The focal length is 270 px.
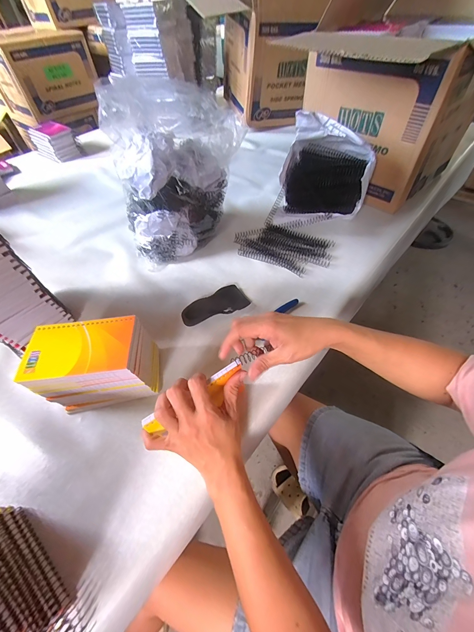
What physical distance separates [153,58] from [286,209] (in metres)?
0.703

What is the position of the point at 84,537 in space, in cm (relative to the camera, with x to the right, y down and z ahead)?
(-16.9, 24.6, 29.6)

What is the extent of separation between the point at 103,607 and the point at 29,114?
1.850 m

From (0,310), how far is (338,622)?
0.602 m

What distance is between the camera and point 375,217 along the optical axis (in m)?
0.628

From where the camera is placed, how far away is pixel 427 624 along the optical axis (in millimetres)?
197

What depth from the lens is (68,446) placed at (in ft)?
1.167

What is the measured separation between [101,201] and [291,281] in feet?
1.915

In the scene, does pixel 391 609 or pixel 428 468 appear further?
pixel 428 468

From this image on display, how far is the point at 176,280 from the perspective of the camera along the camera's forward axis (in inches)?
21.39

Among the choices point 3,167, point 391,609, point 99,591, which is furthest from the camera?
point 3,167

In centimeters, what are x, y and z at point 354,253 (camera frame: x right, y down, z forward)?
(24.8, -13.2, 55.9)

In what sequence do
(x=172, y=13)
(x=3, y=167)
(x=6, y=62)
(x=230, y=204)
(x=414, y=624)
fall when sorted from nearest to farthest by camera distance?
(x=414, y=624)
(x=230, y=204)
(x=172, y=13)
(x=3, y=167)
(x=6, y=62)

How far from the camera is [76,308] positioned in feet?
1.628

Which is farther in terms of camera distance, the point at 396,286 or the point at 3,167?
the point at 396,286

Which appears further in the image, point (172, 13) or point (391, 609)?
point (172, 13)

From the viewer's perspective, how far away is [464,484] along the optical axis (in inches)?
9.05

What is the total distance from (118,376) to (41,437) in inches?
6.09

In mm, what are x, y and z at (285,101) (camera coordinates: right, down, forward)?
(166, -734, 911)

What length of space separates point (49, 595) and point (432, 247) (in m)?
2.117

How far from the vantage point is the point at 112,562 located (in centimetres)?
28.1

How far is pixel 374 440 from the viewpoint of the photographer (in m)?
0.473

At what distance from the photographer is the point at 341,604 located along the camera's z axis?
329 mm
